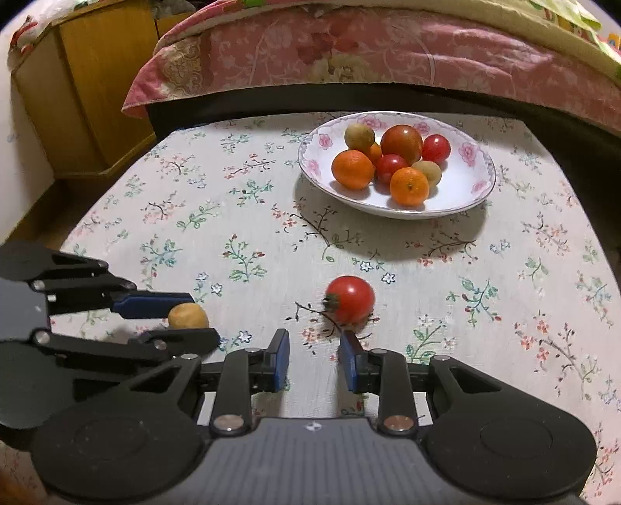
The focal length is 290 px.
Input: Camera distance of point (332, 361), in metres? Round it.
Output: Roughly 0.16m from the viewpoint.
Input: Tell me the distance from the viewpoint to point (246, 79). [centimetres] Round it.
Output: I'd estimate 34cm.
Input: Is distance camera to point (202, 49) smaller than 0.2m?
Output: No
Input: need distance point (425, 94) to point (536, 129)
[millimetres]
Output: That's roughly 165mm.
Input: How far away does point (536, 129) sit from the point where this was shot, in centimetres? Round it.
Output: The camera is 27cm from point (536, 129).
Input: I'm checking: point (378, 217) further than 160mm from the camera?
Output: Yes
